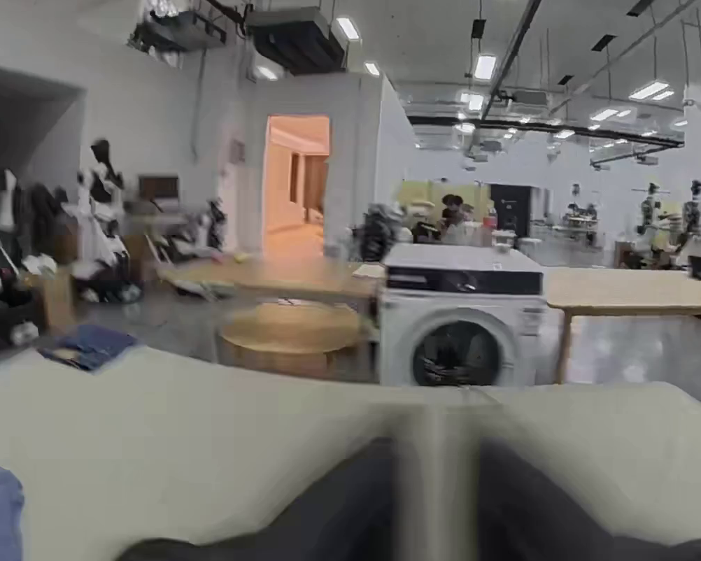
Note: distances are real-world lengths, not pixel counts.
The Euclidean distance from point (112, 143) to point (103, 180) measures 172 centimetres.
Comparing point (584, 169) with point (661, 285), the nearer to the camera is point (661, 285).
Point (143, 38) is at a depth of 486 centimetres.
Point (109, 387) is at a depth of 95 centimetres.
